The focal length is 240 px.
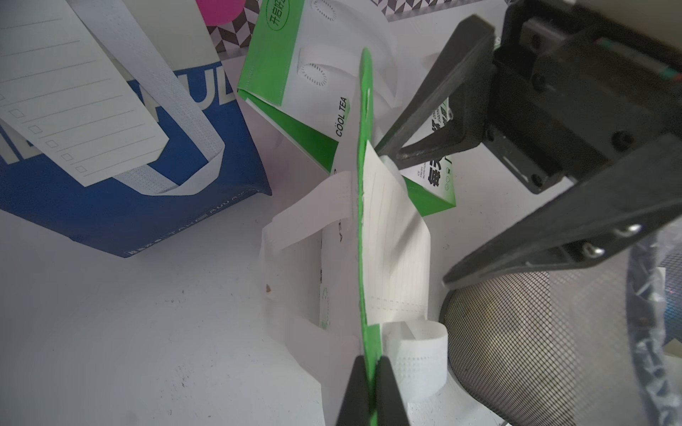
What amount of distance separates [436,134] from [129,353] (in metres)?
0.41

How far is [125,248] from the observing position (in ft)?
0.90

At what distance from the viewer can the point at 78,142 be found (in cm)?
15.4

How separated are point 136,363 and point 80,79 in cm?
29.9

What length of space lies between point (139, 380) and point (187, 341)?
60 millimetres

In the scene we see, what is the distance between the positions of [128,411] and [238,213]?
0.808 ft

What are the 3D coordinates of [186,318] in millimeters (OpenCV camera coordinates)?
(-227, 109, 307)

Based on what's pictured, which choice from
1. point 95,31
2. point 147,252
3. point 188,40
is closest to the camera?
point 95,31

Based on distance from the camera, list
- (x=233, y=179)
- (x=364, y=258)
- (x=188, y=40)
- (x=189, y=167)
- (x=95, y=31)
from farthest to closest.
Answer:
(x=233, y=179) → (x=189, y=167) → (x=188, y=40) → (x=95, y=31) → (x=364, y=258)

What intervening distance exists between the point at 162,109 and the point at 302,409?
1.086 ft

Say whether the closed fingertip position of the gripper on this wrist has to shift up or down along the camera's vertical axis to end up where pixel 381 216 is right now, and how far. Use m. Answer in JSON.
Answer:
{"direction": "up", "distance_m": 0.056}

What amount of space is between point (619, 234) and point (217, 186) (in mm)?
322

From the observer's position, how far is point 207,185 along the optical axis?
0.26 m

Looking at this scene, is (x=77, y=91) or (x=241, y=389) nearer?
(x=77, y=91)

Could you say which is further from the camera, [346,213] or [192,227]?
[192,227]

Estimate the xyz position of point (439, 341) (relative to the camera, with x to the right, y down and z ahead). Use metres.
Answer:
(0.040, 0.055, 0.124)

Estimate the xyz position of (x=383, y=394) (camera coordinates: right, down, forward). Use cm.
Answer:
(0.6, 4.7, 7.1)

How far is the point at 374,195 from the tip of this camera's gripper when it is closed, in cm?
6.6

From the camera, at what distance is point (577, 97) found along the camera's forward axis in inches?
3.78

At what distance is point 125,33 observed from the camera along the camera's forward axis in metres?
0.13

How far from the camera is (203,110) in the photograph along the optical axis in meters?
0.19

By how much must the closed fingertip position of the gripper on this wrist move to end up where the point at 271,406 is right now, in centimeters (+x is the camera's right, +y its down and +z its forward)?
(-11.5, 15.9, 20.4)

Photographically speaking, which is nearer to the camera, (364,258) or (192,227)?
(364,258)

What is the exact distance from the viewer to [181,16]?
14.5 cm

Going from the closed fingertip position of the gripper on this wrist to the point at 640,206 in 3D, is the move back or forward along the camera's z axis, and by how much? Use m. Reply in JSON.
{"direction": "back", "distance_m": 0.023}

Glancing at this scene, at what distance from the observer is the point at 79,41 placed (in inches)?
4.92

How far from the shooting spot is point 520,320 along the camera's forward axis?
0.22 m
